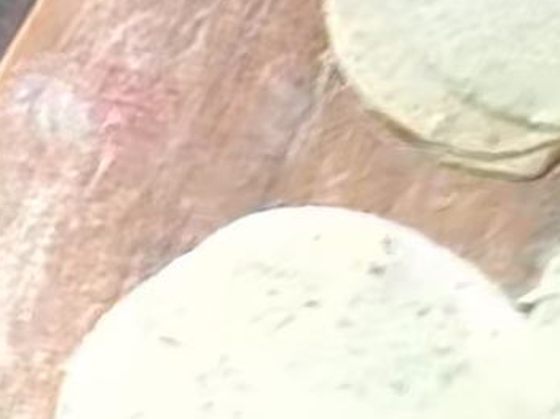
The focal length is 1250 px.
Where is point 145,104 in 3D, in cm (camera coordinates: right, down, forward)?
(-4.9, -3.8, 45.7)

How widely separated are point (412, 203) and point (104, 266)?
0.361 feet

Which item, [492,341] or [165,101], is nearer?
[492,341]

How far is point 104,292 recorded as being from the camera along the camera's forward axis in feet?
1.356

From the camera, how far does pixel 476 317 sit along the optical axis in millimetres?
405

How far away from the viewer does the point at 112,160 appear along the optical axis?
44.4cm

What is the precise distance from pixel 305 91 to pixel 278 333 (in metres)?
0.108

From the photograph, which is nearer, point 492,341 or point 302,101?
point 492,341

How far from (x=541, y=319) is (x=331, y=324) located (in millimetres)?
69

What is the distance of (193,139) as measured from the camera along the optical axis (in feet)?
1.483

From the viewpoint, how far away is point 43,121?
451 millimetres

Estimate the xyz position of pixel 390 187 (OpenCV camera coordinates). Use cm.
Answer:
(3.8, -0.8, 44.3)

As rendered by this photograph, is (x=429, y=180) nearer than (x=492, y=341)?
No

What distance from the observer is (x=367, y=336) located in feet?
1.314

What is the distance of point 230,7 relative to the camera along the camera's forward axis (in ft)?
1.596

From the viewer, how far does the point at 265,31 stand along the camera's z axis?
482 mm

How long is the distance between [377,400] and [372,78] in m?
0.131

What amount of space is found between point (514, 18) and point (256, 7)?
97 millimetres

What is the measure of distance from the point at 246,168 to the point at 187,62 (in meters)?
0.052

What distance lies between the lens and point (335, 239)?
0.417 m

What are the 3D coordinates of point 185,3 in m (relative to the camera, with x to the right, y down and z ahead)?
(-0.036, -0.079, 0.484)
